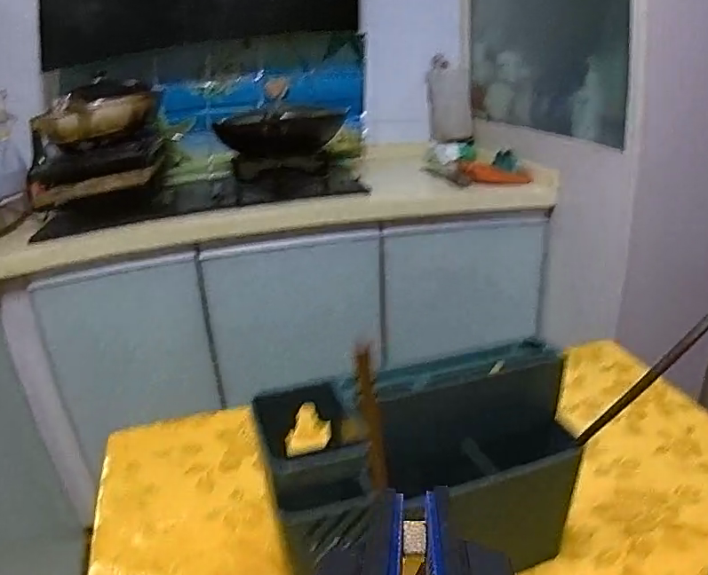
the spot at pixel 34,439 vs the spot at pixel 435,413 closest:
the spot at pixel 435,413
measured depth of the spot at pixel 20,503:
0.89 m
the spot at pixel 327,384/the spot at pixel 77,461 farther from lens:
the spot at pixel 77,461
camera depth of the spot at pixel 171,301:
1.05 m
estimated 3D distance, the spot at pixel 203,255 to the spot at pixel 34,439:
0.57 m
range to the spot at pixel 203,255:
1.03 m
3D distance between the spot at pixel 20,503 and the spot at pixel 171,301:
0.52 m
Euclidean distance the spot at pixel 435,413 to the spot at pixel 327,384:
0.07 m
